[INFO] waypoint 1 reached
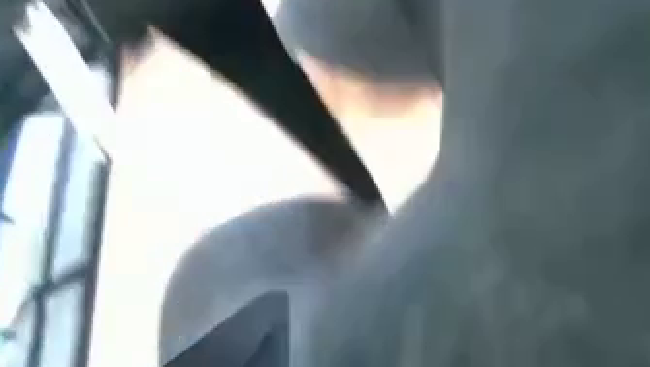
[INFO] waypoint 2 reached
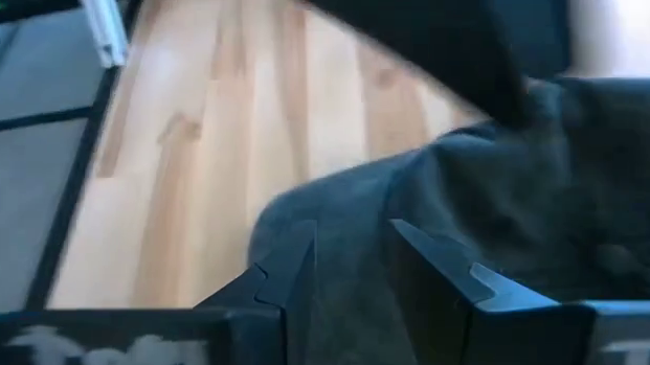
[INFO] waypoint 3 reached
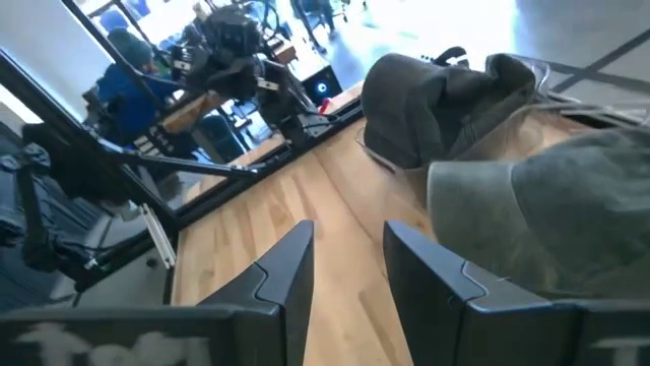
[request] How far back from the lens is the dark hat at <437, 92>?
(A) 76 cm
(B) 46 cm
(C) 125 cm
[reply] (B) 46 cm
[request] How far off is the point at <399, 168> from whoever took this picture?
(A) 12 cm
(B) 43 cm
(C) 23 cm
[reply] (B) 43 cm
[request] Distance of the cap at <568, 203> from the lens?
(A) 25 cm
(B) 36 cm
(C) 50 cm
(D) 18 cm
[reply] (A) 25 cm
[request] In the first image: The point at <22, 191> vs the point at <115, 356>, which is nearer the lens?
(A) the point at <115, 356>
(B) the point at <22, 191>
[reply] (A) the point at <115, 356>
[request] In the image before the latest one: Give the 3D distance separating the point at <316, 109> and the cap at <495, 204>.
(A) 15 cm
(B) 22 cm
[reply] (A) 15 cm
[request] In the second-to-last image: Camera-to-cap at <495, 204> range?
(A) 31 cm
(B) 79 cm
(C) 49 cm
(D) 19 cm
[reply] (D) 19 cm
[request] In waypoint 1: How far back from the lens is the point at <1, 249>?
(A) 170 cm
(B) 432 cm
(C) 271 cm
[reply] (C) 271 cm
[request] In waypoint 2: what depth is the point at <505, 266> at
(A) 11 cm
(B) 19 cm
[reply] (B) 19 cm
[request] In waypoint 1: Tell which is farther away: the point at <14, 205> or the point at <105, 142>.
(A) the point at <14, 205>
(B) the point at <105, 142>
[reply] (A) the point at <14, 205>
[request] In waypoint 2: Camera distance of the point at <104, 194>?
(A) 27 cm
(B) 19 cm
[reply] (A) 27 cm
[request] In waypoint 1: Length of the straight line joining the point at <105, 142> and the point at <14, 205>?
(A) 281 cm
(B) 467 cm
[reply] (A) 281 cm
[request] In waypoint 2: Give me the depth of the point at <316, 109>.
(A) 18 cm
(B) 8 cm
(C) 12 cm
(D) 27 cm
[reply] (D) 27 cm
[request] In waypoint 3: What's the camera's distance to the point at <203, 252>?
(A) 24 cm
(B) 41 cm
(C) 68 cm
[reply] (C) 68 cm
